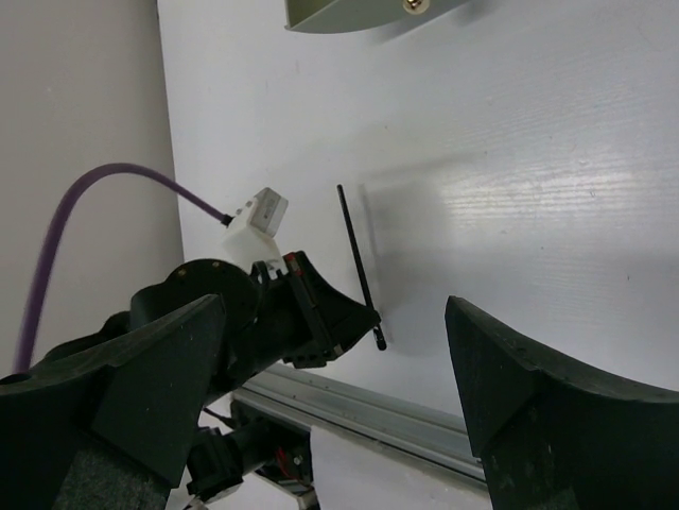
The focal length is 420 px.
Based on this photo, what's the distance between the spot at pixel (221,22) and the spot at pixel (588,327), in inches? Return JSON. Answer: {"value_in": 24.1}
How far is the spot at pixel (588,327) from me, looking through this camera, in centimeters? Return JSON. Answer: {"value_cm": 30.1}
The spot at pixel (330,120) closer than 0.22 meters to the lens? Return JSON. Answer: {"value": false}
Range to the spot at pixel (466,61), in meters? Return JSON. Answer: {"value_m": 0.346}
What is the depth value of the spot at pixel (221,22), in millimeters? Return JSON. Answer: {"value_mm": 603}
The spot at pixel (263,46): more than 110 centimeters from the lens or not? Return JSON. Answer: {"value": false}
